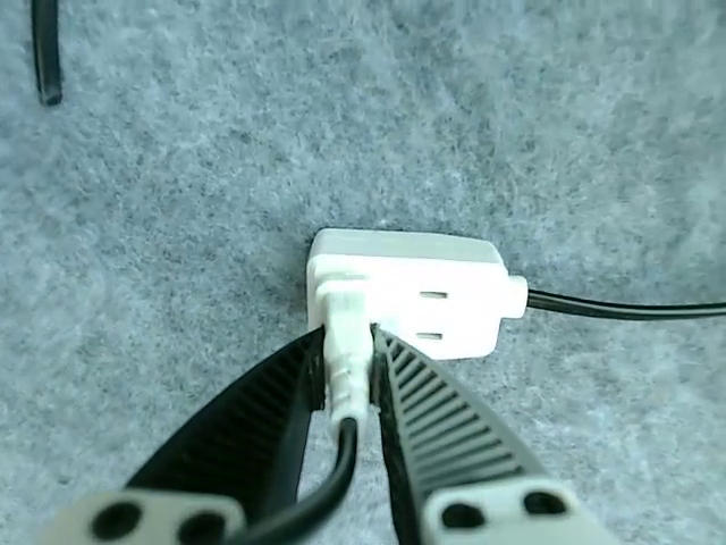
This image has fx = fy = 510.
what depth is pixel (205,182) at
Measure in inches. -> 5.2
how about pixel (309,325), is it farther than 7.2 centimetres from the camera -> Yes
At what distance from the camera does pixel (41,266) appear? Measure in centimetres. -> 14.3
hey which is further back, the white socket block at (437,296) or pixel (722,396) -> pixel (722,396)
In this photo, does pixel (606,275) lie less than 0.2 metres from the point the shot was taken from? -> Yes
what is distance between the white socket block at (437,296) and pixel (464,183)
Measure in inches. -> 1.2
